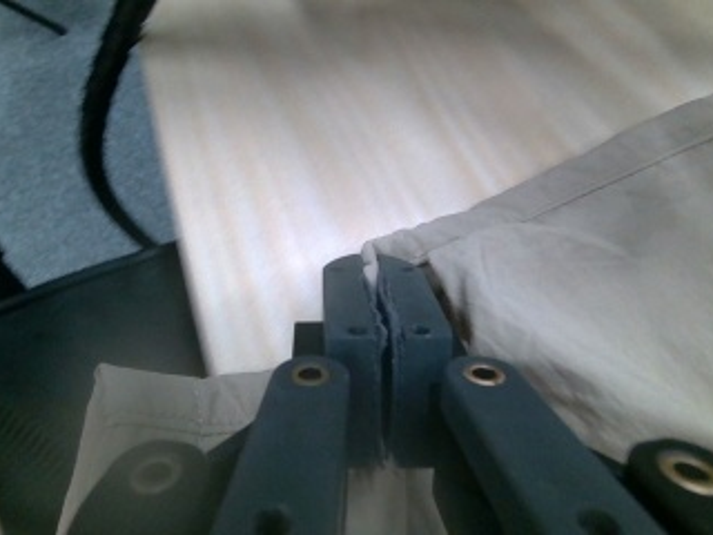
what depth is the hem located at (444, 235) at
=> 4.4 inches
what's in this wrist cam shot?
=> A dark two-finger gripper is pinching the edge of a light grey-beige cloth over a pale wood-look surface, with blue-grey carpet and a dark object at the left.
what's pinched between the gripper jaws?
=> the edge of a light grey-beige cloth
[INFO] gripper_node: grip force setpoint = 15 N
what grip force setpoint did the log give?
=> 15 N
